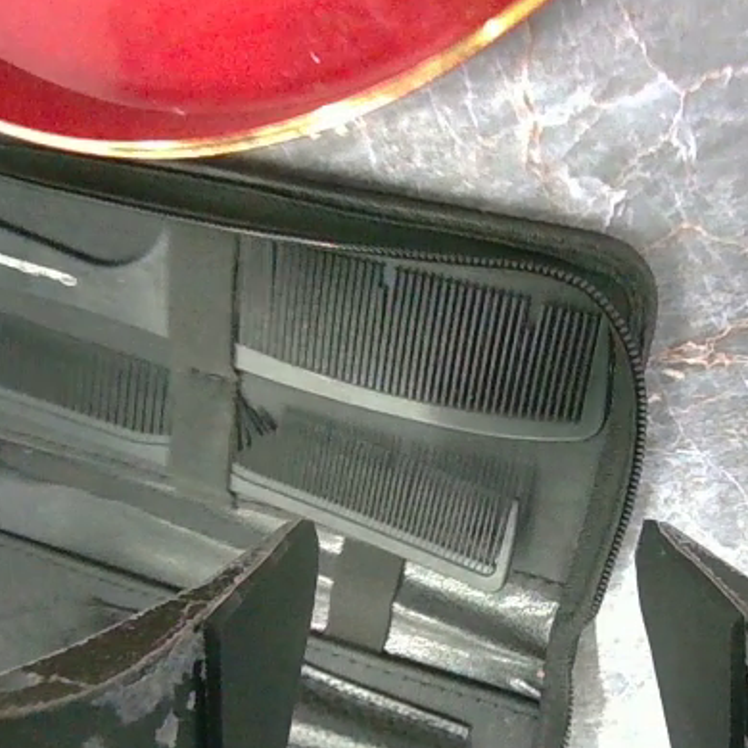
### In image terms, is the case seen at (152,367) left of the end effector?
yep

### Robot, how far forward along the tool axis is the case seen at (152,367) from your fingertips (inches)? Just the number.
2.5

